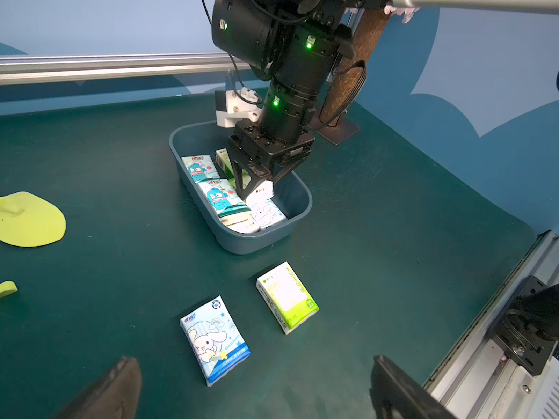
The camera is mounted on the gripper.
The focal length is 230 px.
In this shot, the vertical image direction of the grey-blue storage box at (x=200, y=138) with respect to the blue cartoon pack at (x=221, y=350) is up.
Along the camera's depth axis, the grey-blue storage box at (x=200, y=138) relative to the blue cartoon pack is farther.
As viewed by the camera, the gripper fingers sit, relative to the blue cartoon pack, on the right.
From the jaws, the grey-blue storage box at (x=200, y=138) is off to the left as seen in the photo.
